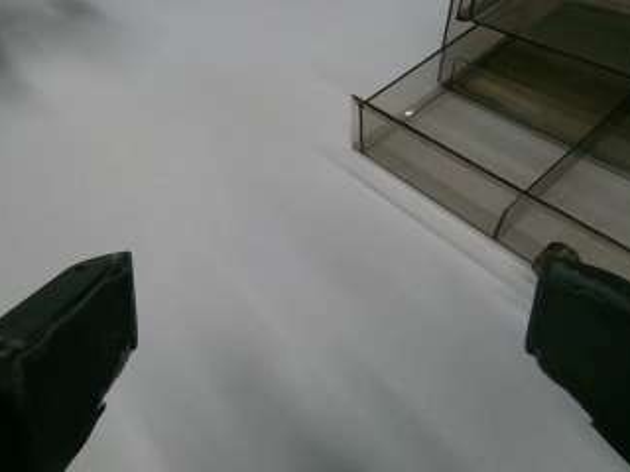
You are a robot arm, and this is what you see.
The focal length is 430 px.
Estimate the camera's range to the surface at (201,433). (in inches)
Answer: Approximately 5.3 in.
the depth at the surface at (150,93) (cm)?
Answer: The surface at (150,93) sits about 25.2 cm away.
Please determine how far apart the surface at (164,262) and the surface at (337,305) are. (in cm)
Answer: approx 7.4 cm
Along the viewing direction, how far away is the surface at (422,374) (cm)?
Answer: I'd say 14.2 cm.
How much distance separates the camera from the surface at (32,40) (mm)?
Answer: Its depth is about 307 mm.
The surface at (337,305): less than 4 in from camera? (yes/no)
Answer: No
